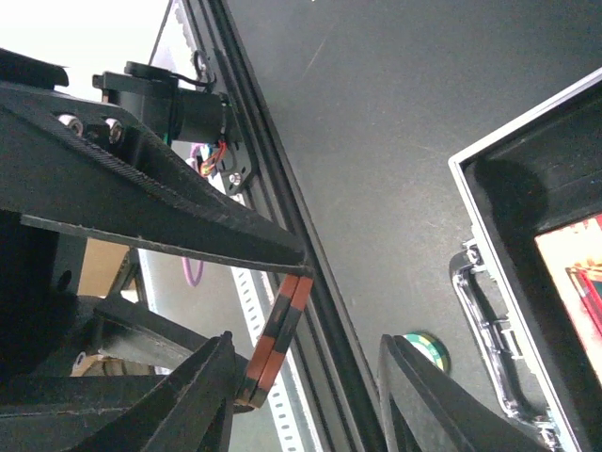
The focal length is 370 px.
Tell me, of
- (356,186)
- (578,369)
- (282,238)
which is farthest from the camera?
(356,186)

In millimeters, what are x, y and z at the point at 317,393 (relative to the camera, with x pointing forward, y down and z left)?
(351, 159, -19)

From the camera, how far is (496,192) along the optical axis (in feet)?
0.63

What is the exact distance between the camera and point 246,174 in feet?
1.37

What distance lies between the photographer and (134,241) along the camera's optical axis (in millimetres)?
77

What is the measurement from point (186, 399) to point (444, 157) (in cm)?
23.0

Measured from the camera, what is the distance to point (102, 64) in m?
0.70

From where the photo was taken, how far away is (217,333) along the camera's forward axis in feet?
1.71

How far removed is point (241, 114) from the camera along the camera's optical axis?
0.43 m

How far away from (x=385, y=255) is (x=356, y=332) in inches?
2.92

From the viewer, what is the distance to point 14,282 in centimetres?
10.9

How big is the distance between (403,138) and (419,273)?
3.88 inches

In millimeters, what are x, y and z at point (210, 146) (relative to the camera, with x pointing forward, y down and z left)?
(472, -104, 112)

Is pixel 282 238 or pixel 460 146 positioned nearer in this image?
pixel 282 238

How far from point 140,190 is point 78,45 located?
2.478 ft

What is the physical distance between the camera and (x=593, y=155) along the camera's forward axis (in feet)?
0.58

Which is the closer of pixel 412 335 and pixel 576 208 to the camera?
pixel 576 208
